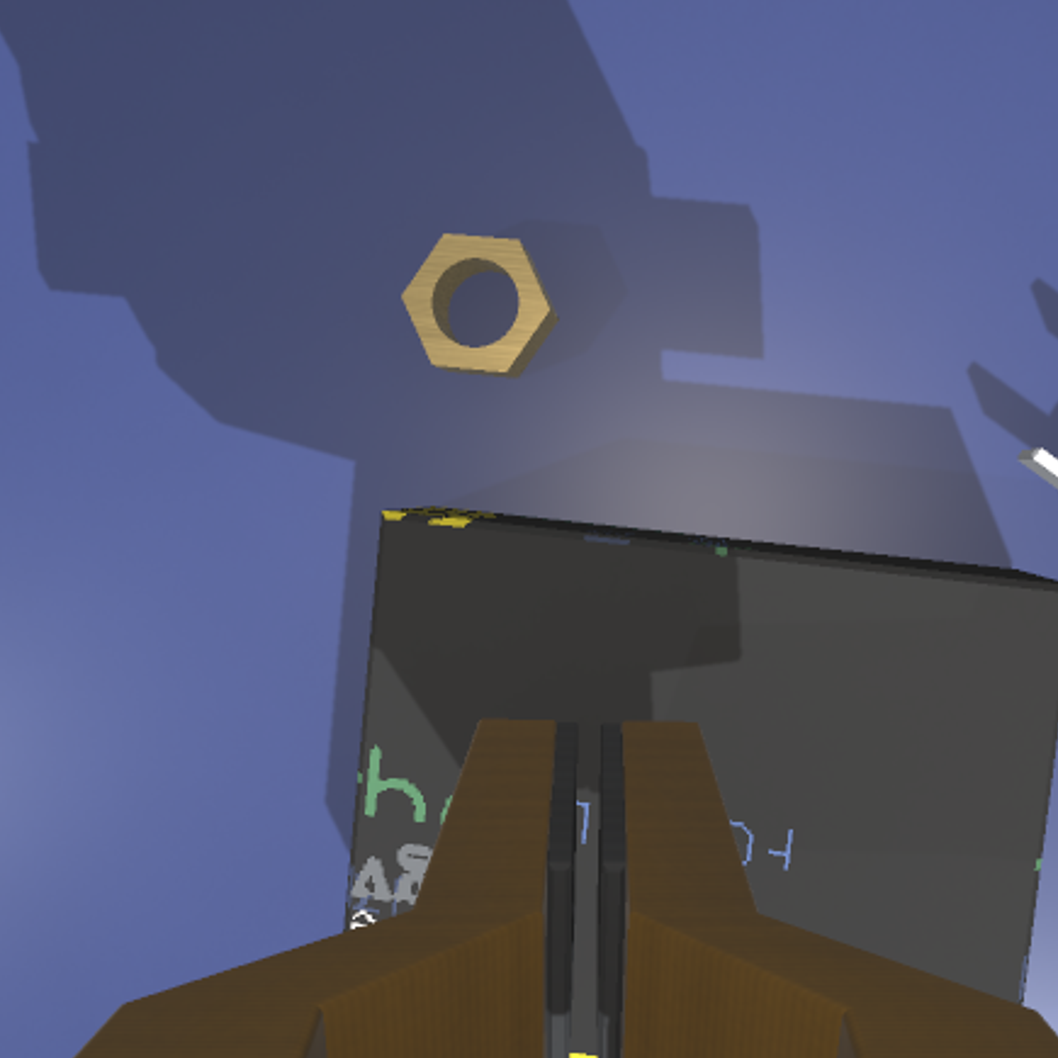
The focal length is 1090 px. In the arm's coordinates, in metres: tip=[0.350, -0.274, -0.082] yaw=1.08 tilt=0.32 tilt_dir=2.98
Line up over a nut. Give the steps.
Nut: pixel (443, 285)
Spot straight below the gripper: (602, 779)
Gap right in the image ≈ -0.023 m
Gap up in the image ≈ 0.057 m
Image right, in the arm's axes = (cos(yaw), sin(yaw)) = (cos(1.08), sin(1.08)) = (0.471, 0.882)
Image up, in the arm's axes = (-sin(yaw), cos(yaw)) = (-0.882, 0.471)
Move = gap right * image right + gap up * image up = -0.023 * (0.471, 0.882) + 0.057 * (-0.882, 0.471) = (-0.061, 0.007) m
Target = tip + move = (0.350, -0.274) + (-0.061, 0.007) = (0.289, -0.267) m
Distance to move = sqrt((-0.061)^2 + 0.007^2) = 0.061 m
Lined up before moving (within 0.02 m)? 0.061 >= 0.02, so no
